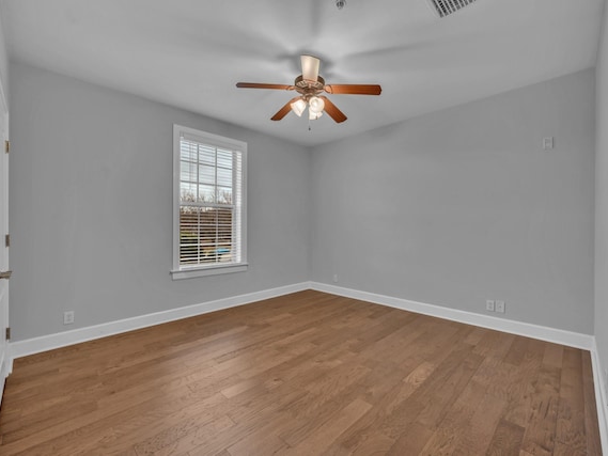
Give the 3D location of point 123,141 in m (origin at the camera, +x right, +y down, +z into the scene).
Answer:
(-2.02, -0.97, 3.31)

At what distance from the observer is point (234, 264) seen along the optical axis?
4.31 meters

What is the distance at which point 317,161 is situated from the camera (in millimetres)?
5291

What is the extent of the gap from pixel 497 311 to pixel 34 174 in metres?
4.97

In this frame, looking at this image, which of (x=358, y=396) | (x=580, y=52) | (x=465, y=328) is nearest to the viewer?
(x=358, y=396)

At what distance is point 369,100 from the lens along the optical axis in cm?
341

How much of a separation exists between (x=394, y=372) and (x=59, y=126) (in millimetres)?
3888

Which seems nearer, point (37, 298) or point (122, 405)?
point (122, 405)

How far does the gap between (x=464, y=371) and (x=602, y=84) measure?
250 centimetres

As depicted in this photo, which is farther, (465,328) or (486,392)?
(465,328)

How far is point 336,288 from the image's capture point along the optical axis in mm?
4971

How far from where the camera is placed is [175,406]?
76.4 inches

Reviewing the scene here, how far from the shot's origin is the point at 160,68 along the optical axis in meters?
2.80

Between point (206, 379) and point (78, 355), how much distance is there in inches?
54.5

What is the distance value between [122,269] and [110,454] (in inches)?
85.2

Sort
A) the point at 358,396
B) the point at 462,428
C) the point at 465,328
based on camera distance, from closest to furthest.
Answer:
1. the point at 462,428
2. the point at 358,396
3. the point at 465,328

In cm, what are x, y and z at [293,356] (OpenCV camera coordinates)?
(-9, 118, 265)

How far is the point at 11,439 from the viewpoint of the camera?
5.47 ft

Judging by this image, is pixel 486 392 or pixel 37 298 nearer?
pixel 486 392

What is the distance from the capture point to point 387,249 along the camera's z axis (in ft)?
14.0

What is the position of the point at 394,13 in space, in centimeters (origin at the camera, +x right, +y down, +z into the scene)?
(64, -150, 199)

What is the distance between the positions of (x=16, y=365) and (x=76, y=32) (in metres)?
2.78

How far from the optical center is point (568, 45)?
2.31 meters
